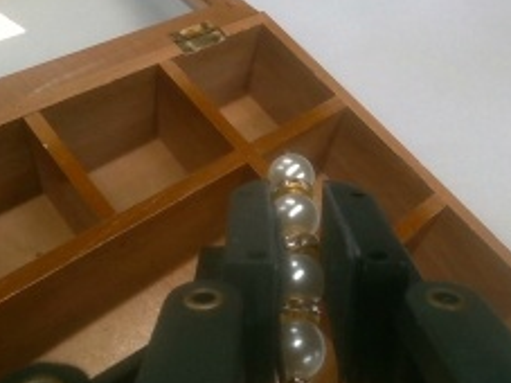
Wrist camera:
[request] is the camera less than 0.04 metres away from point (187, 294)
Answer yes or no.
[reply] No
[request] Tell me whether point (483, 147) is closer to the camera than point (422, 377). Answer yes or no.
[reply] No
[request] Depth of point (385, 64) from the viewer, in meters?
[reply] 0.333 metres
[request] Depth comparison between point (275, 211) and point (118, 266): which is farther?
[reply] Point (118, 266)
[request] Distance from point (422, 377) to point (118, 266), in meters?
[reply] 0.142 metres
